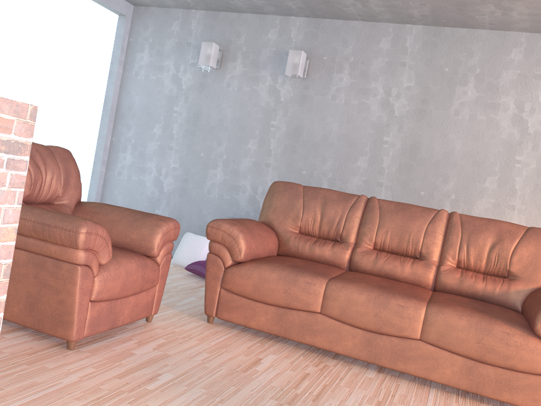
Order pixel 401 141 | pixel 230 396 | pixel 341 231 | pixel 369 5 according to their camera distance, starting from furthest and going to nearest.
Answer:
pixel 401 141, pixel 369 5, pixel 341 231, pixel 230 396

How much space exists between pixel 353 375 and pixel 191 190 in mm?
2924

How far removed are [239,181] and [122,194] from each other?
1.32 meters

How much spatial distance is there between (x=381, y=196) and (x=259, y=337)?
6.51ft

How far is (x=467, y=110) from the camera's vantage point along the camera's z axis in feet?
15.2

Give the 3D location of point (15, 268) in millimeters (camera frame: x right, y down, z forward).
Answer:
(-1214, 314, 2611)

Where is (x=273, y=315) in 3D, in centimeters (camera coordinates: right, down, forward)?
(2, 67, 331)

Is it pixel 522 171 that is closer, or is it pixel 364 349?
pixel 364 349

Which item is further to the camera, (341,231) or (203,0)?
(203,0)

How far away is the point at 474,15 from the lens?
4305 millimetres

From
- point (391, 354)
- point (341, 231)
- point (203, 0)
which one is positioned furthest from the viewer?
point (203, 0)

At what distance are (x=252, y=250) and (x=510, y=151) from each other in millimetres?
2379

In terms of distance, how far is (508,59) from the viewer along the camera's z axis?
4534 mm

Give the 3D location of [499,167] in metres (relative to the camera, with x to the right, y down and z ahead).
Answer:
(1.84, -0.28, 4.54)

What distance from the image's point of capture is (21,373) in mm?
2240

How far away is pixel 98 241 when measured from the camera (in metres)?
2.57

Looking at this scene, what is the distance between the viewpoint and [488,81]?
4578 mm

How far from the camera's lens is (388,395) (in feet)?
9.23

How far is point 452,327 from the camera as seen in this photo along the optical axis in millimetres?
2968

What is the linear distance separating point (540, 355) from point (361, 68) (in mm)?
2908

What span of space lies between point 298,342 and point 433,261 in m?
1.04

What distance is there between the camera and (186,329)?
3.26 metres

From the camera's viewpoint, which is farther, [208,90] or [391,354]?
[208,90]
